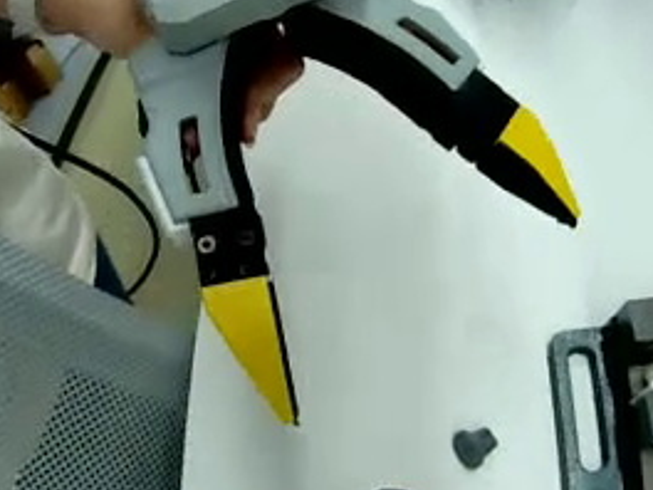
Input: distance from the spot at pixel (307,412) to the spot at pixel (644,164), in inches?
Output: 9.6 in
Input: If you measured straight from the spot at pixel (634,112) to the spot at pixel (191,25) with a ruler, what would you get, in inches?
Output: 11.5 in
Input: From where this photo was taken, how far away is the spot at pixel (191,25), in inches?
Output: 5.8 in
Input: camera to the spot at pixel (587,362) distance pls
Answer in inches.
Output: 8.8 in
